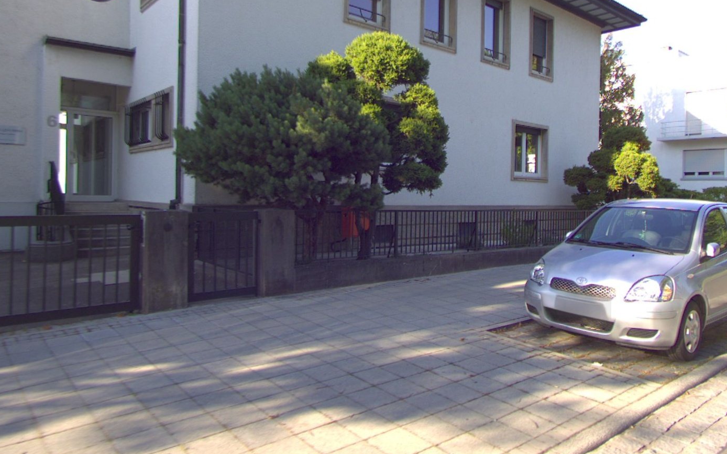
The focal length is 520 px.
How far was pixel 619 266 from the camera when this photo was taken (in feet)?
16.8

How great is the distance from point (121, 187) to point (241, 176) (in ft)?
23.2

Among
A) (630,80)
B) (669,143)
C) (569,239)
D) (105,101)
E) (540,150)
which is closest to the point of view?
(569,239)

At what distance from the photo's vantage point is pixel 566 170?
54.1ft

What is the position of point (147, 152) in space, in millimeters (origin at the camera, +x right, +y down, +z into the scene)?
(-4682, -1557, 11240)

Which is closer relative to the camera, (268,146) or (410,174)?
(268,146)

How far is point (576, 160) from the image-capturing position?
1764cm

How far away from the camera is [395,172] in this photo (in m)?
8.48

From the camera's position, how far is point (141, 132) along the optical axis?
1114 centimetres

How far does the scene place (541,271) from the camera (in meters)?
5.91

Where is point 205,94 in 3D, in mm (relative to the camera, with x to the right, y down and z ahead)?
(-2503, -2025, 8142)

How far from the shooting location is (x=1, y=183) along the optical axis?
35.8 ft

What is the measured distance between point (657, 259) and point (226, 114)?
17.7 ft

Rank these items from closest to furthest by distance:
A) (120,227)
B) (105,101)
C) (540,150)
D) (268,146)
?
(120,227)
(268,146)
(105,101)
(540,150)

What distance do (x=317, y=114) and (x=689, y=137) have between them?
3087cm

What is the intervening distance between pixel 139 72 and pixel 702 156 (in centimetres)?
3071

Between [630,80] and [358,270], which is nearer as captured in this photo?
[358,270]

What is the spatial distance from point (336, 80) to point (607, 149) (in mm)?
10560

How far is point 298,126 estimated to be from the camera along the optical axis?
679cm

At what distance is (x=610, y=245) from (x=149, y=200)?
902 centimetres

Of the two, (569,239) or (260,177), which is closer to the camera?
(569,239)

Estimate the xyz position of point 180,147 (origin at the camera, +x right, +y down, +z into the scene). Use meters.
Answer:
(-2.68, -1.12, 7.60)

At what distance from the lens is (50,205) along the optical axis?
394 inches
